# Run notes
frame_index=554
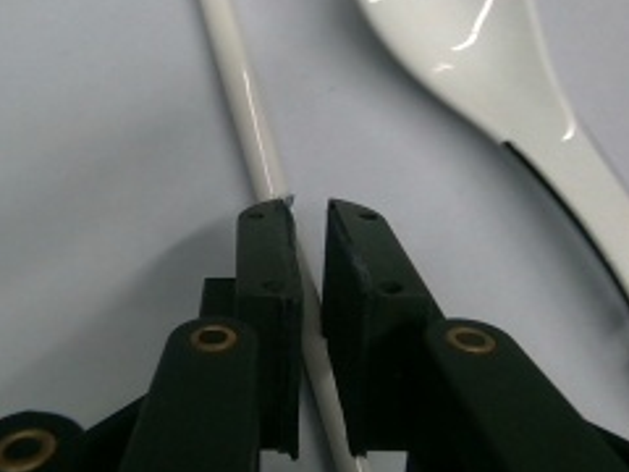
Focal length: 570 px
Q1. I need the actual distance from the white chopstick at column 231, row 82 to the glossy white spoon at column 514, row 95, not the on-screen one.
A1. Approximately 2.6 inches.

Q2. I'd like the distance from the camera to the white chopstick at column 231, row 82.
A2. Approximately 5.0 inches.

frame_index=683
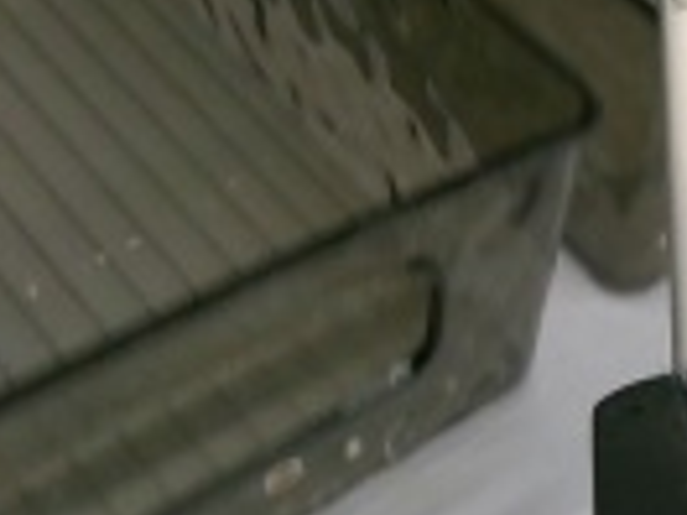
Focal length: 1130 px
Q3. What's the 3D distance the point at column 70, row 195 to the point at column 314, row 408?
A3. Approximately 4.1 inches.

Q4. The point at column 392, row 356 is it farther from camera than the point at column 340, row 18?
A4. No.

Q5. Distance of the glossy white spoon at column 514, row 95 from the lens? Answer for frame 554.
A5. Approximately 5.3 inches.

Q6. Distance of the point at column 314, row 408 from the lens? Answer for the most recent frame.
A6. Approximately 7.9 inches.

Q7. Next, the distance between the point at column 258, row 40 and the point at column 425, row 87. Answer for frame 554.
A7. Approximately 1.6 inches.

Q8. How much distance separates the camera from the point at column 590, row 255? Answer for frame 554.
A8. Approximately 5.1 inches.

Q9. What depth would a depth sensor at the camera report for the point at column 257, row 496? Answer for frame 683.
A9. Approximately 8.2 inches.

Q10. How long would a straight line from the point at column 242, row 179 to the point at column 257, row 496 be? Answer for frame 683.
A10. Approximately 3.9 inches.

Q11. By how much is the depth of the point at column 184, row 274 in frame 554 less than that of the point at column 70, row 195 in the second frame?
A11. 6.6 inches.

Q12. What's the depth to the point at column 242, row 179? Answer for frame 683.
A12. Approximately 11.2 inches.

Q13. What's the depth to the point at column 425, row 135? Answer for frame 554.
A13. Approximately 5.2 inches.

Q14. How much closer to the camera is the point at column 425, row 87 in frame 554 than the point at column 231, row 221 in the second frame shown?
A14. 5.5 inches.

